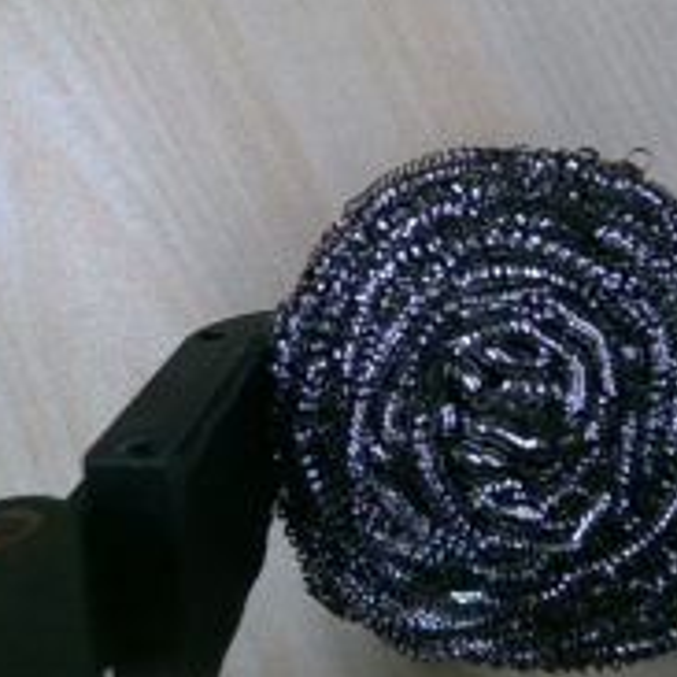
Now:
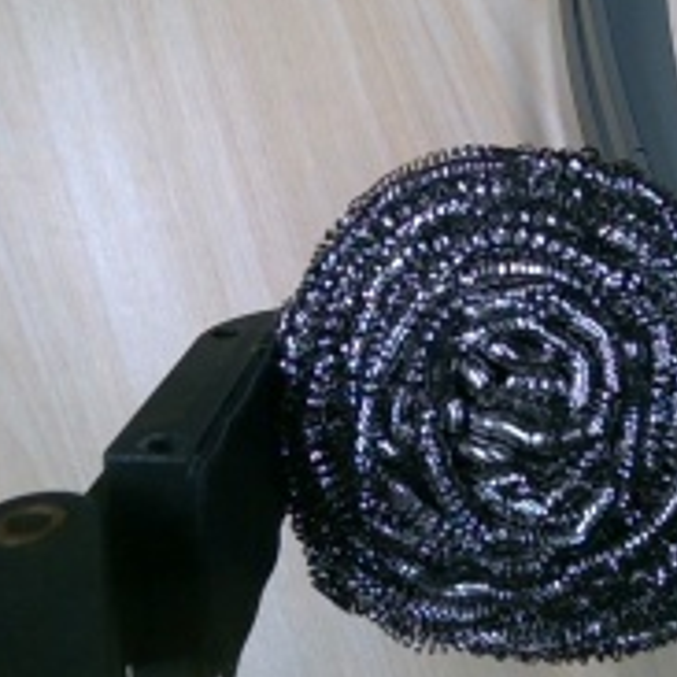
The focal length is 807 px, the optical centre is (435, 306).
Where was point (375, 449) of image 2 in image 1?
moved
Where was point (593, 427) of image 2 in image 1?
moved
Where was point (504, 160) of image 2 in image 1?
on the gripper
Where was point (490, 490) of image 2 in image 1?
moved
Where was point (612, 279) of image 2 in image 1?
moved
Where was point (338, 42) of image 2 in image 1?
out of view
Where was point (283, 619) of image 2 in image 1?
hidden
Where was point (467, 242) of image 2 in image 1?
moved
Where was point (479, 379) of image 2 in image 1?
moved
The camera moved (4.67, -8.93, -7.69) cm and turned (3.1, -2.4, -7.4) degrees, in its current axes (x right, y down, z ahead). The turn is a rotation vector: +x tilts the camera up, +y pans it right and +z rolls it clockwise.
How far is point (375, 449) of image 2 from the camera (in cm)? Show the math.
Same point in image 1: it moved, so can't triangulate
Estimated depth ≈ 7.2 cm
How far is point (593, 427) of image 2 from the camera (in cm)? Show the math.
Same point in image 1: it moved, so can't triangulate
Estimated depth ≈ 7.0 cm
